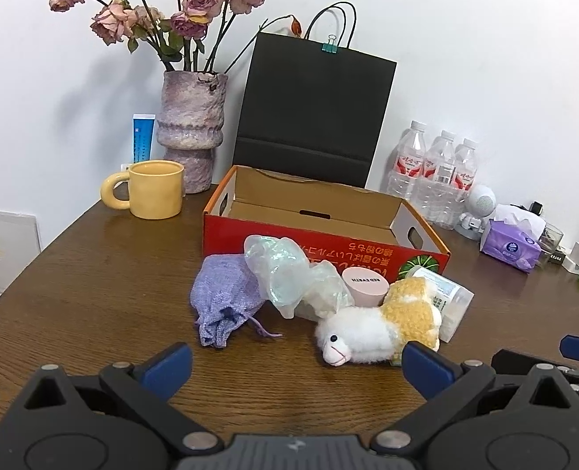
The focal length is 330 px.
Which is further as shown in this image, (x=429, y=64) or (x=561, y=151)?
(x=561, y=151)

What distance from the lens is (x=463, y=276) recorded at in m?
0.53

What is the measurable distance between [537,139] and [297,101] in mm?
673

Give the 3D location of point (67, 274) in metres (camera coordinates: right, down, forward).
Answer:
(-0.279, 0.043, 0.346)

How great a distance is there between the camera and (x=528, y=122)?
67.3 cm

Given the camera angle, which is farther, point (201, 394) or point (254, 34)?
point (254, 34)

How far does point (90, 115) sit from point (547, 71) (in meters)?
1.18

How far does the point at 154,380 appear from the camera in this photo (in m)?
0.10

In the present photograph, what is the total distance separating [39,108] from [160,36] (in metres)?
0.43

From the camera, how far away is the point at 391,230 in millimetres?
641

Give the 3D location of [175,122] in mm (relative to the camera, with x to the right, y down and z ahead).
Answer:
(-209, -210, 557)

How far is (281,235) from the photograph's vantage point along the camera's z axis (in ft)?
1.33

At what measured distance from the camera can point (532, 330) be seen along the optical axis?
41.1cm

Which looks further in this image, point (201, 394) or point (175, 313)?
point (175, 313)

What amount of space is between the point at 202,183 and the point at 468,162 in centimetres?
60.0

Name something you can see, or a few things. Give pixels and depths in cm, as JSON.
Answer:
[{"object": "pink round jar", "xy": [365, 285], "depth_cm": 35.0}, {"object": "purple tissue pack", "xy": [513, 245], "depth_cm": 61.2}, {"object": "open red cardboard box", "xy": [231, 235], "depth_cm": 40.6}, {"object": "iridescent plastic wrap", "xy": [288, 276], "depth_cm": 26.3}, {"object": "white-and-yellow plush sheep", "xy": [372, 329], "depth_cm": 28.1}, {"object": "purple knit pouch", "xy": [224, 296], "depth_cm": 29.8}]

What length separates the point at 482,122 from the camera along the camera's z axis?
68.4 cm

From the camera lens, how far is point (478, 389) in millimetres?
71
